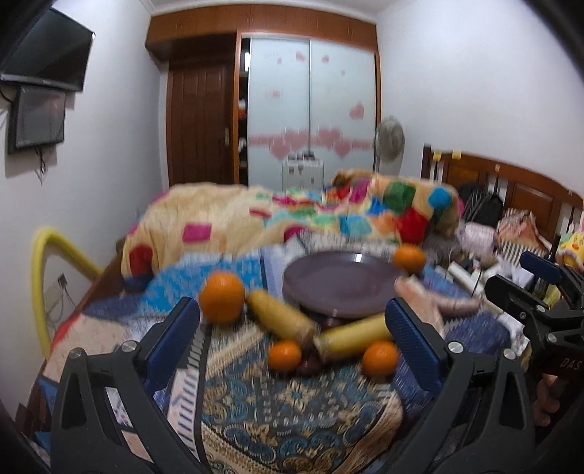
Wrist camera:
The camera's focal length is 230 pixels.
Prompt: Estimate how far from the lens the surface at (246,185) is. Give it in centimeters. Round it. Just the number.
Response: 220

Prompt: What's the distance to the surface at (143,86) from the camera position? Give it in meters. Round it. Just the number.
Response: 1.56

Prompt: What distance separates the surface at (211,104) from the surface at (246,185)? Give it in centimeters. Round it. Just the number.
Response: 121

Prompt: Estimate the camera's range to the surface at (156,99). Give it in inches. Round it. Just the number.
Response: 78

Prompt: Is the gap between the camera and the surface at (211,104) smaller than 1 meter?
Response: No

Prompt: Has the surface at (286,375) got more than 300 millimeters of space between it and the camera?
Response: No

